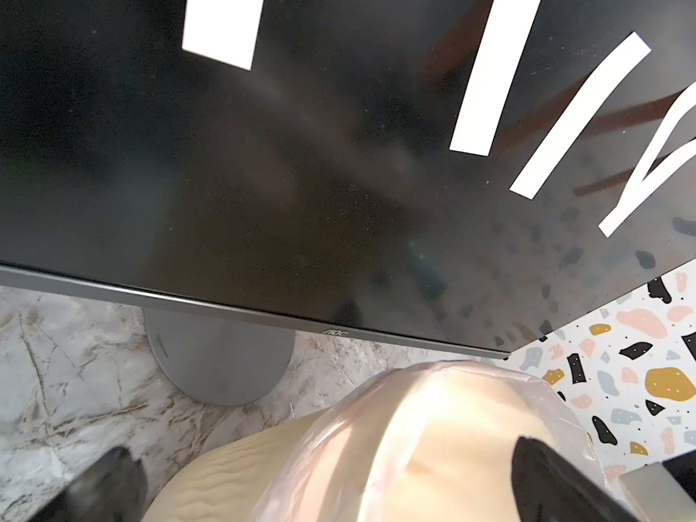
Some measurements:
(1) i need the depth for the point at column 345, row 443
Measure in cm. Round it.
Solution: Around 19 cm.
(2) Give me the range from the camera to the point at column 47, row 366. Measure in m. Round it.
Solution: Around 0.33 m.
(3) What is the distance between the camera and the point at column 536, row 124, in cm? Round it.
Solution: Around 19 cm.
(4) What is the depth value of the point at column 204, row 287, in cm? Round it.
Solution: Around 23 cm.
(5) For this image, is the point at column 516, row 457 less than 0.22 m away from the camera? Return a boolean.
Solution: True
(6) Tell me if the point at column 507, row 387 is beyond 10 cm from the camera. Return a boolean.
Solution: True
